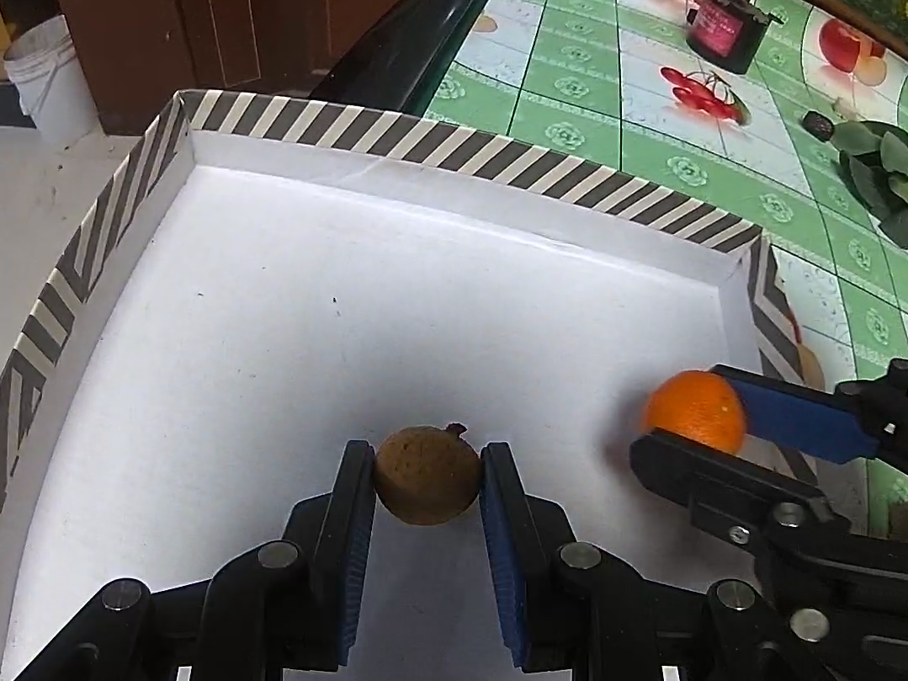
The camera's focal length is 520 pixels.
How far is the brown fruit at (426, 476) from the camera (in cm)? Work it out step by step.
Actual size ~ 2.2 cm
Edges: (424, 426), (429, 524)
Size in pixels = sqrt((429 - 424)**2 + (524 - 426)**2) = 98 px
Depth = focal length * actual size / size in pixels = 520 * 2.2 / 98 = 11.7 cm
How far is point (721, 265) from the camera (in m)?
0.179
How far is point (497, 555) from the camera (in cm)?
9.3
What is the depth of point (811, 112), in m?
0.283
